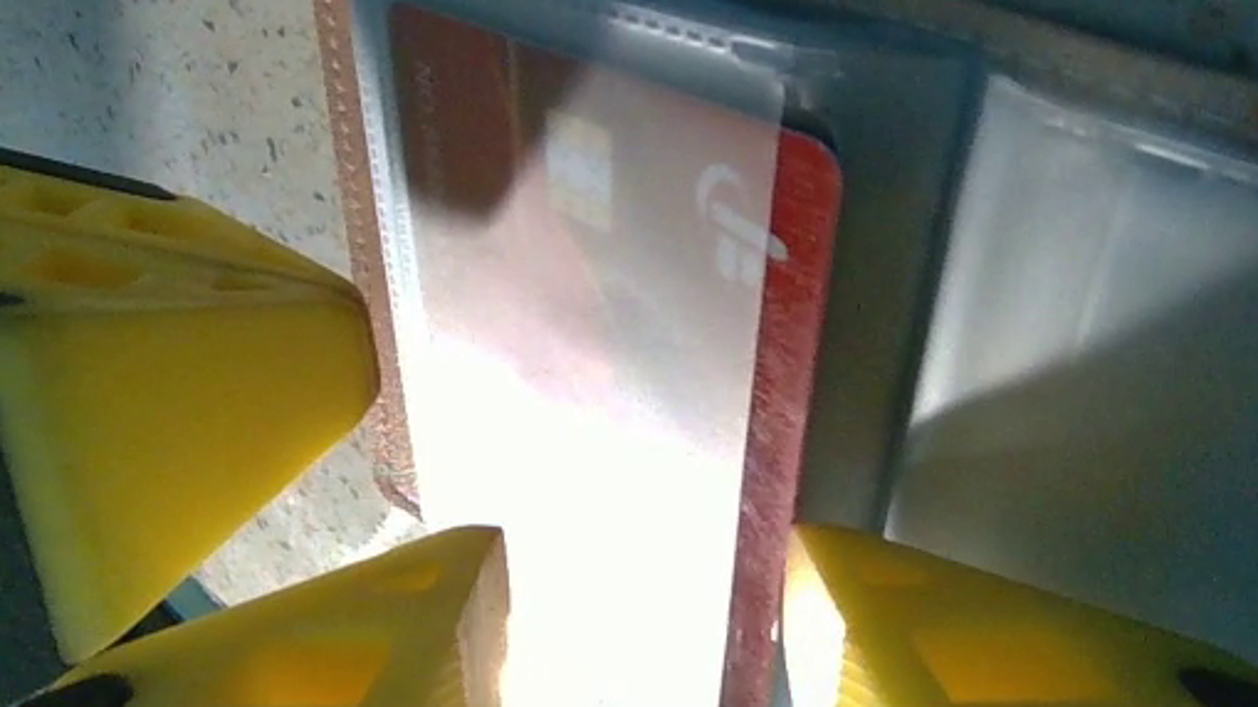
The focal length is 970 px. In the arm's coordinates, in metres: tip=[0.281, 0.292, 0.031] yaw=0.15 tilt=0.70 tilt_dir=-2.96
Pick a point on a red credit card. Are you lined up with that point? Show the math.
Red credit card: at (802, 330)
Spot straight below the gripper: (714, 509)
Gap right in the picture ~ 0.008 m
Gap up in the picture ~ 0.026 m
Picture right, in the arm's axes = (cos(yaw), sin(yaw)) = (cos(0.15), sin(0.15)) = (0.989, 0.149)
Picture up, in the arm's axes = (-sin(yaw), cos(yaw)) = (-0.149, 0.989)
Move = gap right * picture right + gap up * picture up = 0.008 * (0.989, 0.149) + 0.026 * (-0.149, 0.989) = (0.004, 0.027) m
Target = tip + move = (0.281, 0.292) + (0.004, 0.027) = (0.285, 0.319) m
Distance to move = sqrt(0.004**2 + 0.027**2) = 0.027 m
Lined up (within 0.02 m)? 0.027 >= 0.02, so no
